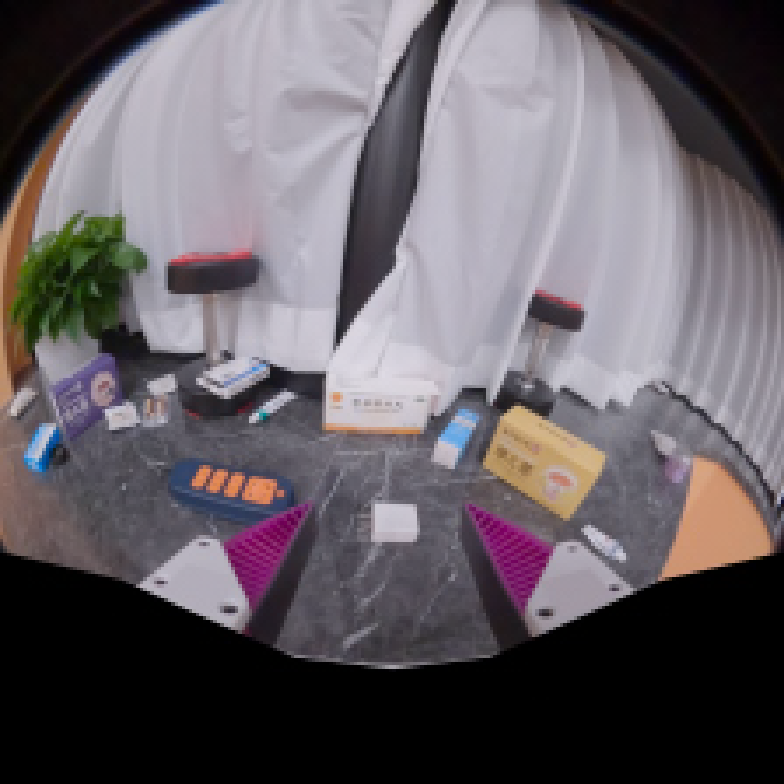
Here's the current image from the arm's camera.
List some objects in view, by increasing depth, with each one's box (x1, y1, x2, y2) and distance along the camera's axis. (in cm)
dark blue power strip: [168, 458, 294, 525], 30.4 cm
white small box: [371, 504, 420, 542], 32.7 cm
black red dumbbell: [168, 252, 259, 416], 35.7 cm
yellow box: [483, 406, 606, 522], 40.1 cm
blue white box: [196, 357, 270, 399], 45.9 cm
white orange medicine box: [322, 374, 438, 434], 49.2 cm
blue white box: [430, 410, 480, 469], 50.1 cm
white small box: [147, 374, 178, 396], 50.4 cm
black red dumbbell: [494, 290, 584, 416], 51.8 cm

